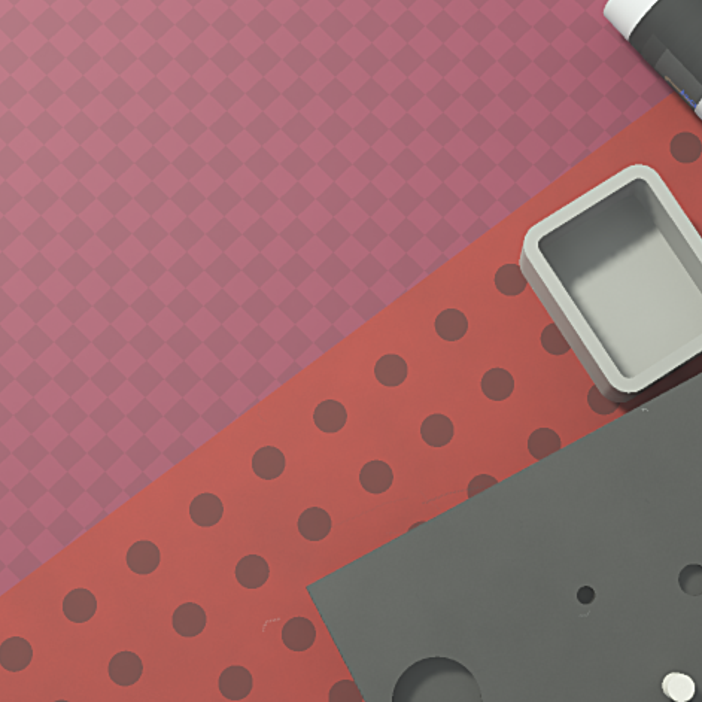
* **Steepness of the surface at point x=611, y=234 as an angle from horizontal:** 0°
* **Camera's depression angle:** 81°
